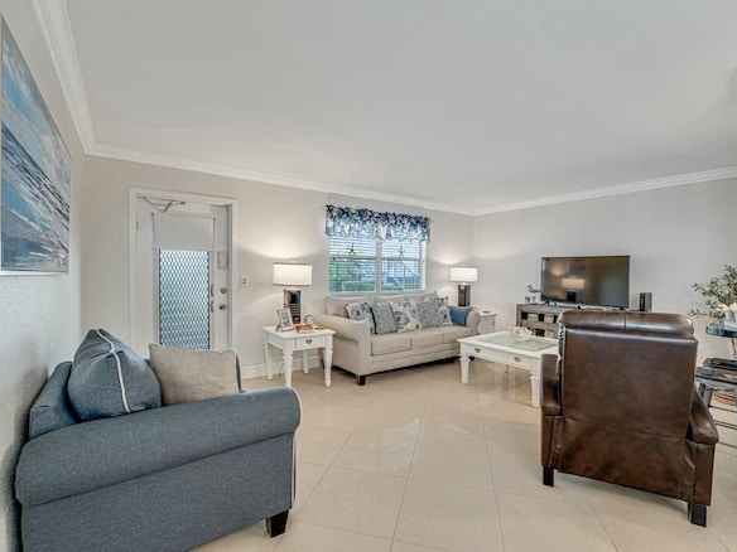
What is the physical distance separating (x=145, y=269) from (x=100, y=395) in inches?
103

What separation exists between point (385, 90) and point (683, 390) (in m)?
2.30

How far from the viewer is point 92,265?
10.9 feet

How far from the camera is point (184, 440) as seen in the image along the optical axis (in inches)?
55.8

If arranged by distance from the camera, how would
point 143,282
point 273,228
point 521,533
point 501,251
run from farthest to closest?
1. point 501,251
2. point 273,228
3. point 143,282
4. point 521,533

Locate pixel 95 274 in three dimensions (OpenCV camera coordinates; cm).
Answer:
(-248, -2, 333)

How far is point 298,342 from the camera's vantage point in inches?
148

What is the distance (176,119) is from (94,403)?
2.20 metres

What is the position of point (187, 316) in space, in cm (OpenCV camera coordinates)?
(-191, 43, 387)

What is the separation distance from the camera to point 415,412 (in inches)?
128

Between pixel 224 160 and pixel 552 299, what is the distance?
14.9ft

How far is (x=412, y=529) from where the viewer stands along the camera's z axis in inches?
70.9

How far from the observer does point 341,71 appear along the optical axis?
2.11m

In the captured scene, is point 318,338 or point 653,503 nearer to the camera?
point 653,503

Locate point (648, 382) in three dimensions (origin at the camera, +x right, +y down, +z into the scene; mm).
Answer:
(1420, 542, 1904)

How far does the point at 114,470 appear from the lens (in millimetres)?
1284

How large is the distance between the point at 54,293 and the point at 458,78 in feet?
8.31

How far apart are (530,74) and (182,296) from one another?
3607 mm

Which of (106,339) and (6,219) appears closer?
(6,219)

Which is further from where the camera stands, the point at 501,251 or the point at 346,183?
the point at 501,251

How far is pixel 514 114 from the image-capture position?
2.66 m

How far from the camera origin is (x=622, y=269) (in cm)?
457

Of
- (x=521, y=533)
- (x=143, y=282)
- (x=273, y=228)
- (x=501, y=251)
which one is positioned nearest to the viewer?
(x=521, y=533)
